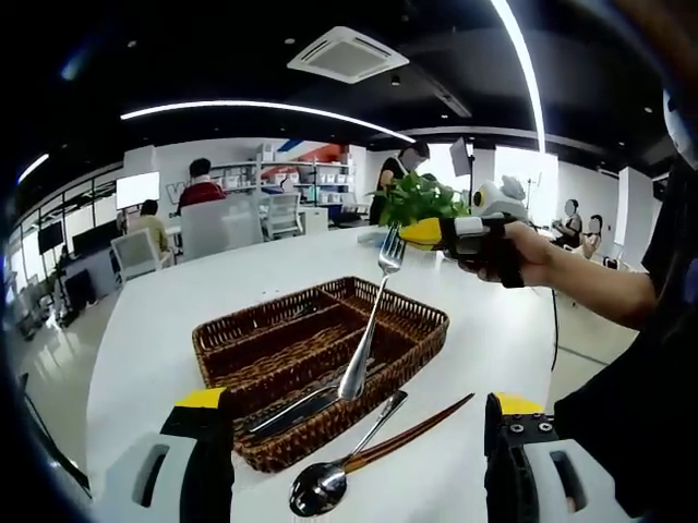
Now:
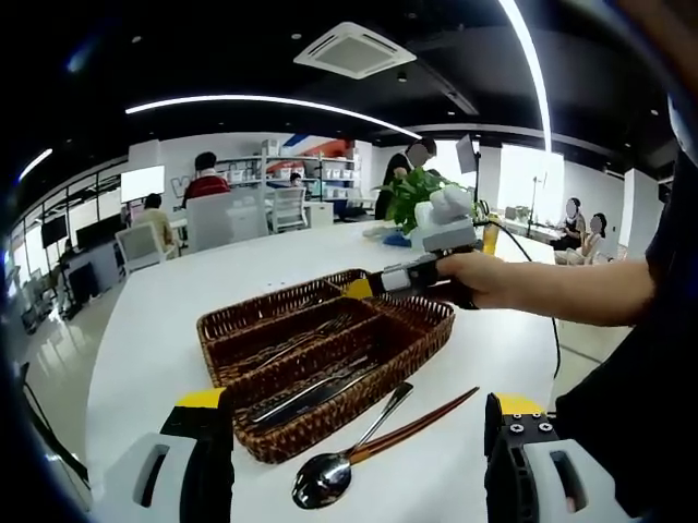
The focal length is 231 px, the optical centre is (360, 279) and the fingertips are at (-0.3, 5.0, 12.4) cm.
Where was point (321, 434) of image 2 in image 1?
[316, 444]
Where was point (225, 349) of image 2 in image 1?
[220, 359]
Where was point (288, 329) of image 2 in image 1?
[283, 339]
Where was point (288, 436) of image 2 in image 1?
[284, 446]
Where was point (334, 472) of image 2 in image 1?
[330, 480]
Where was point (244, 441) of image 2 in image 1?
[241, 452]
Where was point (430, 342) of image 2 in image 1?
[424, 350]
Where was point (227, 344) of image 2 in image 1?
[222, 355]
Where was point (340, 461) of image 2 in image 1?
[336, 470]
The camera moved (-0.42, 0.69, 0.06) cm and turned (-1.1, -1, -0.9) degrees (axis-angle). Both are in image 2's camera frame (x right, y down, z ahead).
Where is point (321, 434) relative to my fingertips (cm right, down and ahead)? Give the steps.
In image 1: (316, 444)
Lens distortion: too large to triangulate
Estimated depth ≈ 19.3 cm
Right of the camera ≈ -4.0 cm
Down from the camera ≈ 15.7 cm
Offset = (right, down, depth) - fingertips = (-4.0, 15.7, 19.3) - (-0.3, 5.0, 12.4) = (-3.7, 10.7, 6.9) cm
Between the fingers? no
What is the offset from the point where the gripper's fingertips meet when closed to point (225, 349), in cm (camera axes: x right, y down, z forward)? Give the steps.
In image 1: (220, 359)
Lens distortion: too large to triangulate
Estimated depth ≈ 27.7 cm
Right of the camera ≈ -19.3 cm
Down from the camera ≈ 10.0 cm
Offset = (right, down, depth) - fingertips = (-19.3, 10.0, 27.7) - (-0.3, 5.0, 12.4) = (-19.0, 5.0, 15.3) cm
Between the fingers? no
